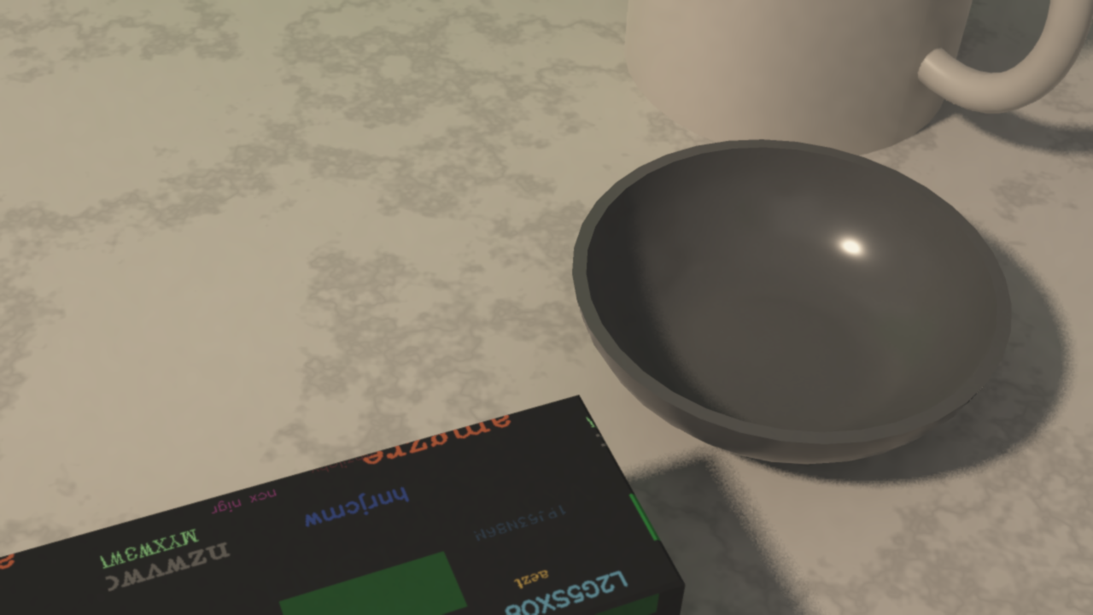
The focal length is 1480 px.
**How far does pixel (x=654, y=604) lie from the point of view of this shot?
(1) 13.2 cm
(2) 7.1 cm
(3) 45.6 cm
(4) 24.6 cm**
4

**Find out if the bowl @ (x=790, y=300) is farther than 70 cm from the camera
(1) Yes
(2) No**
2

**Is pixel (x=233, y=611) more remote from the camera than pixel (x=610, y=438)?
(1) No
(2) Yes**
1

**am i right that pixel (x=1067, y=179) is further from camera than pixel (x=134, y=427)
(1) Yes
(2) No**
1

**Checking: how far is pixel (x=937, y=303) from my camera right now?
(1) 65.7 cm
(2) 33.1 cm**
2

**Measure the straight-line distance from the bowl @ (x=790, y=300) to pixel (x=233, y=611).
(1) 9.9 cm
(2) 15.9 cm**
2

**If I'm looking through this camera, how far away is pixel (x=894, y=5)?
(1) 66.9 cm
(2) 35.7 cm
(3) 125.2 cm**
2

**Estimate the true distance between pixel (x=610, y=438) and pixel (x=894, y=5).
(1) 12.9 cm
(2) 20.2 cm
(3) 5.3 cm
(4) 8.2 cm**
1

